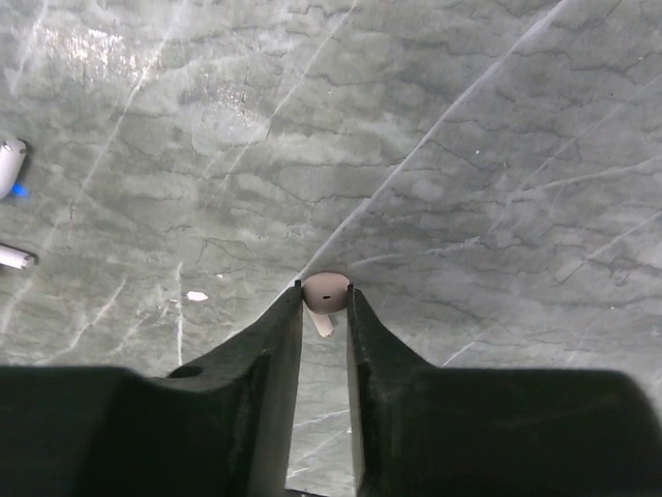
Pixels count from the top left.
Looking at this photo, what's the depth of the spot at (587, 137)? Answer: 120 millimetres
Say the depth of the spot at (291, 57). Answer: 113 millimetres
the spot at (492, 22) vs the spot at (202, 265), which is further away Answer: The spot at (202, 265)
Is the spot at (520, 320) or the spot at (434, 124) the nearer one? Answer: The spot at (434, 124)
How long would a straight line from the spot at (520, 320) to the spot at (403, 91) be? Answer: 101 millimetres
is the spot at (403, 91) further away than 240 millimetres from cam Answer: Nope
